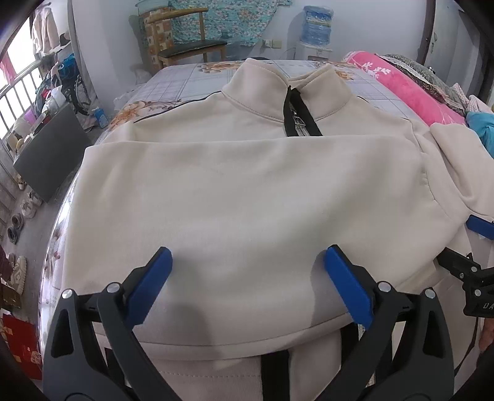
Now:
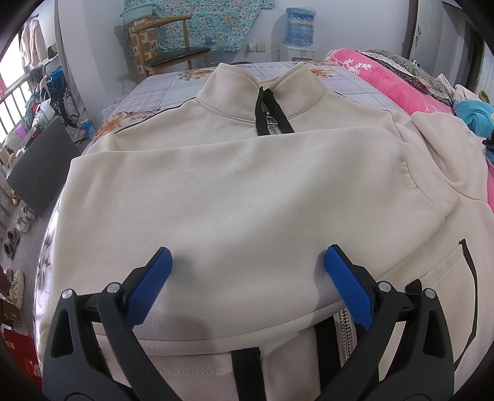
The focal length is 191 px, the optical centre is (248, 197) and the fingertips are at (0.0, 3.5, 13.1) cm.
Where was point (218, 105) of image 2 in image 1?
[246, 101]
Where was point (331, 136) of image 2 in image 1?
[360, 143]
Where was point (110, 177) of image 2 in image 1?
[130, 169]
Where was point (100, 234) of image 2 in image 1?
[118, 229]
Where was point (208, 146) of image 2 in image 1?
[237, 143]
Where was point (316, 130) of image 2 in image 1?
[344, 135]
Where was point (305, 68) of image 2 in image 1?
[333, 70]
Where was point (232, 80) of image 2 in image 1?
[261, 77]
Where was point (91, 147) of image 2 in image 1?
[107, 136]
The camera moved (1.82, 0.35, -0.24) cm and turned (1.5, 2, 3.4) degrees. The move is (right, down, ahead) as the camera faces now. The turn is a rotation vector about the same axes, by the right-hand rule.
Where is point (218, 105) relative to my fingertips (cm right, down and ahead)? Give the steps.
Match in image 1: (246, 101)
Lens distortion: too large to triangulate
Estimated depth ≈ 19.9 cm
Right of the camera ≈ -3.4 cm
Down from the camera ≈ -10.5 cm
From the fingertips = (right, down, depth) - fingertips = (-3.4, -10.5, 19.9) - (0.0, 3.5, 13.1) = (-3.4, -14.0, 6.8) cm
Between the fingers? no
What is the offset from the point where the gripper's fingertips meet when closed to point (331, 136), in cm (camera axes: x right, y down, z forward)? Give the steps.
Match in image 1: (360, 143)
Lens distortion: too large to triangulate
Estimated depth ≈ 15.8 cm
Right of the camera ≈ 7.7 cm
Down from the camera ≈ -5.6 cm
From the fingertips = (right, down, depth) - fingertips = (7.7, -5.6, 15.8) - (0.0, 3.5, 13.1) = (7.7, -9.1, 2.7) cm
Between the fingers? no
